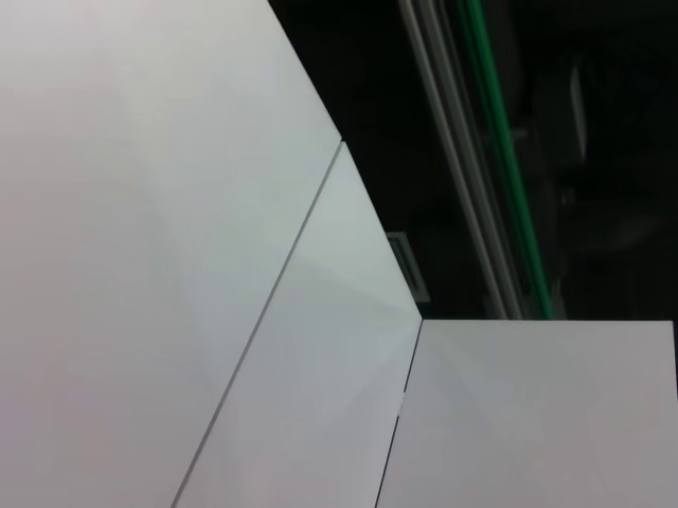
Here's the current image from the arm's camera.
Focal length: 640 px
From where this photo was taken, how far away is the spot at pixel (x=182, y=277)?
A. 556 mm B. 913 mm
A.
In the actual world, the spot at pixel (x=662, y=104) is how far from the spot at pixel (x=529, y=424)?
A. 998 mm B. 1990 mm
B.
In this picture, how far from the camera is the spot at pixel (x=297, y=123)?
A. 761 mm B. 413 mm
A.
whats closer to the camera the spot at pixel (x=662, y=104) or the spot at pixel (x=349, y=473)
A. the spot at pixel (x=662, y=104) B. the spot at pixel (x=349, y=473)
B.
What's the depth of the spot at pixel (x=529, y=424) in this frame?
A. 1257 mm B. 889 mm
B.
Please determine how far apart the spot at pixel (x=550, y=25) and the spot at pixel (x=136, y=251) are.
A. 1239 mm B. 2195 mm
B.
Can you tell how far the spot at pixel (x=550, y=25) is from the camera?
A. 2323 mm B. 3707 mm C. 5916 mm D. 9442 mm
A.
